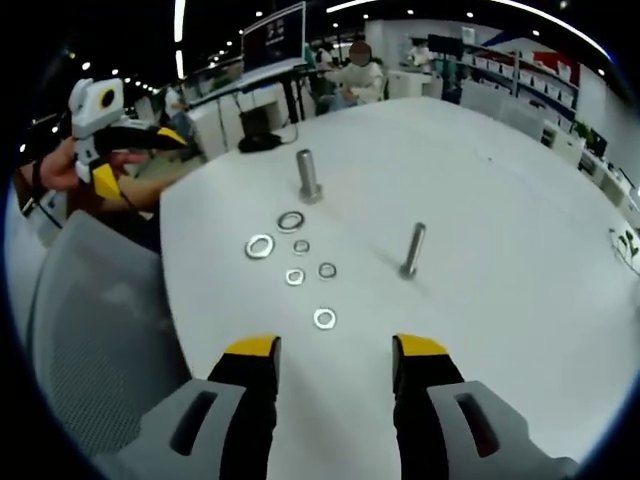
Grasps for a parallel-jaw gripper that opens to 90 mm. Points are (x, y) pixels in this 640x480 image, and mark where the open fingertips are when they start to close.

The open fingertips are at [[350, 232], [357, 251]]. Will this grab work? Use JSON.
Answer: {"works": false, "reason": "misses"}

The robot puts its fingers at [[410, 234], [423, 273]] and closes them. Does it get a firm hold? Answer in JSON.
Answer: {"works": true}

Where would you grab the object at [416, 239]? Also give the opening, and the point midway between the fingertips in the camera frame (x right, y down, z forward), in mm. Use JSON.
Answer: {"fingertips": [[409, 242], [418, 262]], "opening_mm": 22, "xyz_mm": [70, 7, 165]}

